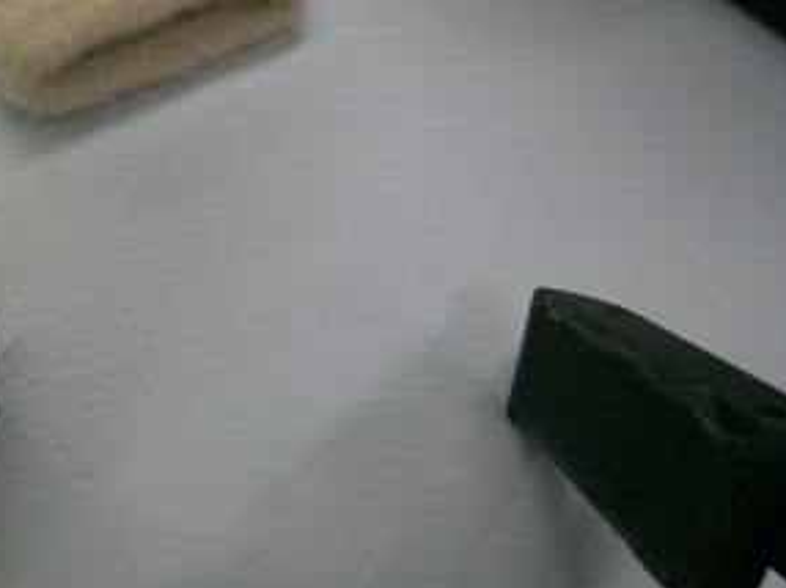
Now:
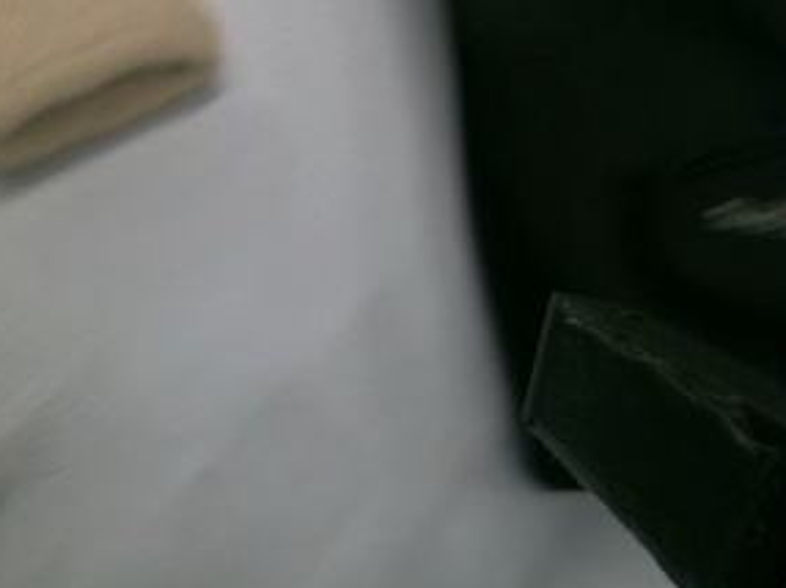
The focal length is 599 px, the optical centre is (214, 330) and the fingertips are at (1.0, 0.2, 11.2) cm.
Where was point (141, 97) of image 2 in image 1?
[213, 36]
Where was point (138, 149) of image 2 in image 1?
[205, 99]
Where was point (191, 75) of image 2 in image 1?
[274, 11]
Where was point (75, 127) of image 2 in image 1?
[133, 69]
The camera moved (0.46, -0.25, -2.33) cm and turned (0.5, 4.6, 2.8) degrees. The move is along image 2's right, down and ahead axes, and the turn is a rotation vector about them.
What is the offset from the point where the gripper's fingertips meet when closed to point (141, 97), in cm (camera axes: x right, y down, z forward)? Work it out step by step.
Match in image 1: (213, 36)
Lens distortion: small
With the camera's turn undone = (213, 36) rotated by (-0.5, -4.6, -2.8) degrees = (151, 43)
Parallax in y = 43 - 97 = -54 px
Pixels from centre = 43 - 330 = -287 px
Depth = (focal length * move down - pixels from centre * move ahead) / parallax = (599 * (-0.25) - (-287) * (-2.33)) / (-54) = (-149.75 - 668.71) / (-54) = -818.46 / (-54) = 15.2 cm
Right of the camera = (x - centre x) * depth / focal length = (141 - 214) * 15.2 / 599 = -1.9 cm
Down from the camera = (y - centre y) * depth / focal length = (97 - 330) * 15.2 / 599 = -5.9 cm
Offset = (right, down, depth) - fingertips = (-1.9, -5.9, 15.2) - (1.0, 0.2, 11.2) = (-2.9, -6.1, 4.0) cm
Between the fingers? no
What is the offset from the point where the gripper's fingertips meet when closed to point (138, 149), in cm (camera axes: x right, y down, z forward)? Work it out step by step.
Match in image 1: (205, 99)
Lens distortion: small
With the camera's turn undone = (205, 99) rotated by (-0.5, -4.6, -2.8) degrees = (146, 106)
Parallax in y = 106 - 149 = -43 px
Pixels from centre = 106 - 330 = -224 px
Depth = (focal length * move down - pixels from centre * move ahead) / parallax = (599 * (-0.25) - (-224) * (-2.33)) / (-43) = (-149.75 - 521.92) / (-43) = -671.67 / (-43) = 15.6 cm
Right of the camera = (x - centre x) * depth / focal length = (138 - 214) * 15.6 / 599 = -2.0 cm
Down from the camera = (y - centre y) * depth / focal length = (149 - 330) * 15.6 / 599 = -4.7 cm
Offset = (right, down, depth) - fingertips = (-2.0, -4.7, 15.6) - (1.0, 0.2, 11.2) = (-3.0, -4.9, 4.4) cm
Between the fingers? no
